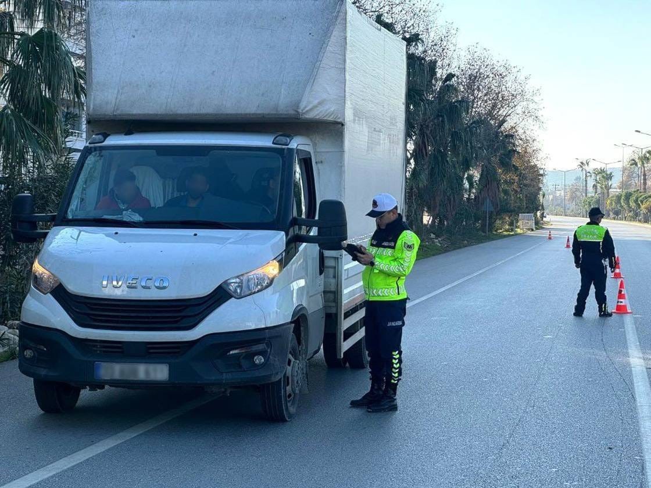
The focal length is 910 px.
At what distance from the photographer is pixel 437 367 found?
9727 millimetres

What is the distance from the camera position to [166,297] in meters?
6.13

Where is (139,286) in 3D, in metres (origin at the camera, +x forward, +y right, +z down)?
(6.13, -1.26, 0.29)

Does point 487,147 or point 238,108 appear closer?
point 238,108

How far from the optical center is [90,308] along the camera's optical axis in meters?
6.27

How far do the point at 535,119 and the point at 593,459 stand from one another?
181 ft

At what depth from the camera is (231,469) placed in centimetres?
571

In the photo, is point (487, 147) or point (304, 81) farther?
point (487, 147)

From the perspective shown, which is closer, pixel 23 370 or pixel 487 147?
pixel 23 370

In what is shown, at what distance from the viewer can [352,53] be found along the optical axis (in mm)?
8062

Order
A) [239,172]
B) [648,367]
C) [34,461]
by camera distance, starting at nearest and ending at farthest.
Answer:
[34,461]
[239,172]
[648,367]

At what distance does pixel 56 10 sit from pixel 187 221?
25.0 feet

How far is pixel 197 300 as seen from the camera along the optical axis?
620cm

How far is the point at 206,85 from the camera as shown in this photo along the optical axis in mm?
7559

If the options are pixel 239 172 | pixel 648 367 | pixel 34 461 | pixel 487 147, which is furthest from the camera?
pixel 487 147

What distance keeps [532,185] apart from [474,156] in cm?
2325

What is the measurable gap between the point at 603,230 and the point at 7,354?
9374mm

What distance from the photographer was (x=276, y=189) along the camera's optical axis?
7152mm

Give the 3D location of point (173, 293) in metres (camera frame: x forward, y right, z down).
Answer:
(6.14, -1.03, 0.34)

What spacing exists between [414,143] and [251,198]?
31.9m

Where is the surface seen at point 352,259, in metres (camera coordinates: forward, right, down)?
(7.67, 0.23, 0.13)

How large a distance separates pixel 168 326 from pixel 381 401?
84.9 inches

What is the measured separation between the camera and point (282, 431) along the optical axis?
6719 mm
